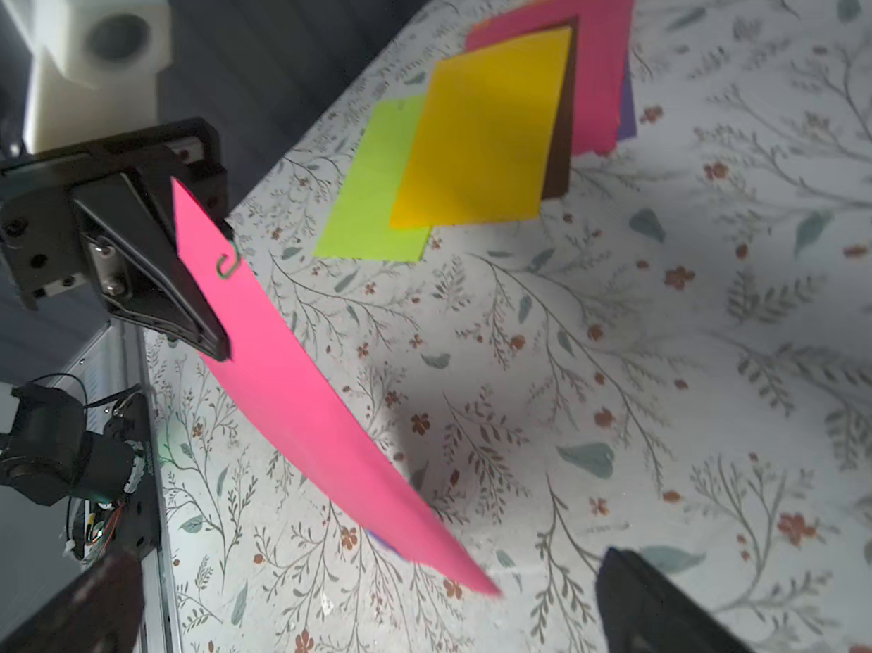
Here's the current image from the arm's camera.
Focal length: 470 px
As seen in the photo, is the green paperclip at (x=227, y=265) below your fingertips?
no

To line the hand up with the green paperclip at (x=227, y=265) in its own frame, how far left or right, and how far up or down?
left 2.0 inches and up 1.1 inches

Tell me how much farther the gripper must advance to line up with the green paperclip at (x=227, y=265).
3.5 inches

